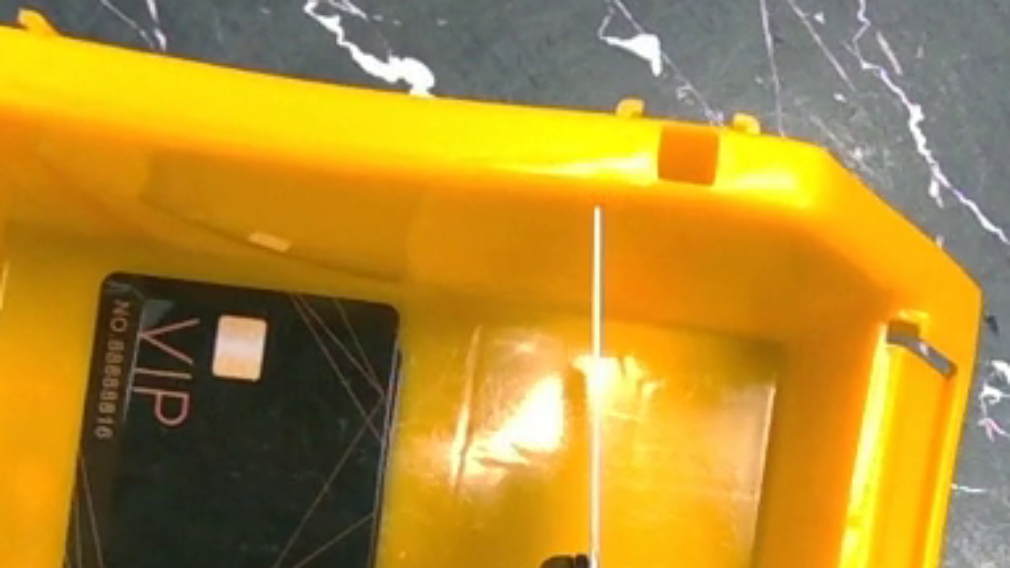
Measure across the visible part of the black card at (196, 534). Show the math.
True size ~ 5.4 cm
Edges: (71, 518), (371, 557)
Size in pixels = sqrt((371 - 71)**2 + (557 - 518)**2) = 303 px
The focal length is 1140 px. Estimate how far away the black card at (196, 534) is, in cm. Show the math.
Distance from the camera = focal length * true size / size in pixels = 1140 * 5.4 / 303 = 20.3 cm
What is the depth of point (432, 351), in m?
0.208
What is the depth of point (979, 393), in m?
0.218
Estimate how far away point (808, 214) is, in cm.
14.3
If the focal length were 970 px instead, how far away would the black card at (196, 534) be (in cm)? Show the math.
Distance from the camera = focal length * true size / size in pixels = 970 * 5.4 / 303 = 17.3 cm
